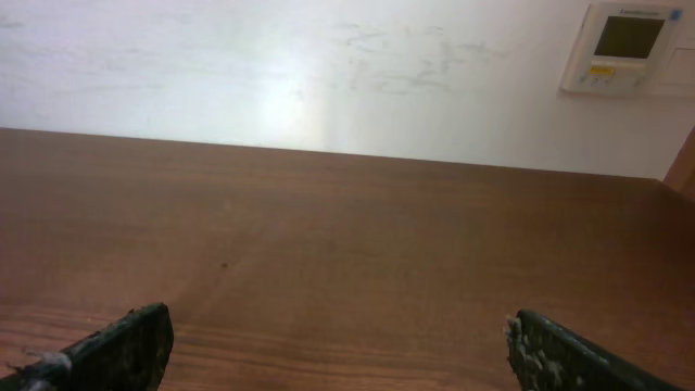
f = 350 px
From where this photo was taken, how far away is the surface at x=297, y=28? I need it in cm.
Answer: About 53.5cm from the camera.
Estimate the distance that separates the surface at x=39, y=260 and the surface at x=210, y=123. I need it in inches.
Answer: I get 13.2in.
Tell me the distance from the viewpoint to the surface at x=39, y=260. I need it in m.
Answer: Looks like 0.346m.
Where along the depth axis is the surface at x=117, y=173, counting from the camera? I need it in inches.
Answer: 20.1in from the camera.
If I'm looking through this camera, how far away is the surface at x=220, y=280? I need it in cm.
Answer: Its depth is about 34.0cm.
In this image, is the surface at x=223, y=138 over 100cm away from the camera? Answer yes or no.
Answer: no
